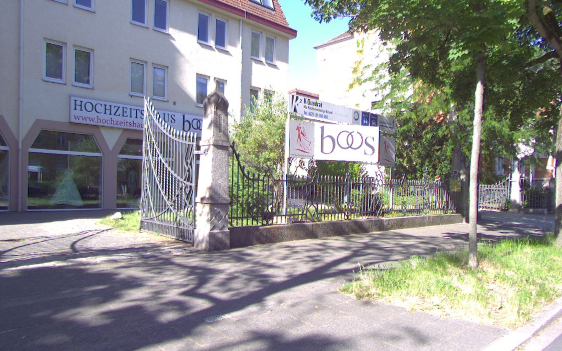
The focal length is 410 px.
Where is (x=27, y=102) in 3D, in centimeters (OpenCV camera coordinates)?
(-951, -265, 1483)

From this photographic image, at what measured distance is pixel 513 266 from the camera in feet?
22.4

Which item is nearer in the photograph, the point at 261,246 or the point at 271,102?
the point at 261,246

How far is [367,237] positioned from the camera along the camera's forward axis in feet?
33.6

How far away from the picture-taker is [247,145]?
12248 millimetres

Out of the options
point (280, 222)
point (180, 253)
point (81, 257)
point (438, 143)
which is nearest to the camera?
point (81, 257)

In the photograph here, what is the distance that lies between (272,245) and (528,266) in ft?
14.3

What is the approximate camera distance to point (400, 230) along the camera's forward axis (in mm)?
11843

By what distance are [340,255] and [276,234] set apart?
1693 mm

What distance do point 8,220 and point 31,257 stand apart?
6.66 metres

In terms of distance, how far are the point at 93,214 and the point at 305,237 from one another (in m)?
8.54

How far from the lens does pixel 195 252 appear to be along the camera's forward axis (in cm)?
713

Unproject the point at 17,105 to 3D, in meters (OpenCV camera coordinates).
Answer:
(-9.73, -2.50, 14.57)

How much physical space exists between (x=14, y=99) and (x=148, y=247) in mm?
11035

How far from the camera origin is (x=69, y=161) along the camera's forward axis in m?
23.5

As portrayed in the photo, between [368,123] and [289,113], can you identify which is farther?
[368,123]

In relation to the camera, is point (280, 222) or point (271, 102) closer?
point (280, 222)

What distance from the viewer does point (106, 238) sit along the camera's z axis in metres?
8.20

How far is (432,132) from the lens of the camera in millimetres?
26942

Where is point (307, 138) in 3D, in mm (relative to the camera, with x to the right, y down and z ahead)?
(713, -997, 11796)

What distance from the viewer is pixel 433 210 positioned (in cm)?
1617

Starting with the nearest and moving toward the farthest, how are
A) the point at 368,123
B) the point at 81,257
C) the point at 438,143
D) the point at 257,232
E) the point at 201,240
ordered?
1. the point at 81,257
2. the point at 201,240
3. the point at 257,232
4. the point at 368,123
5. the point at 438,143

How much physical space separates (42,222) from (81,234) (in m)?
3.30
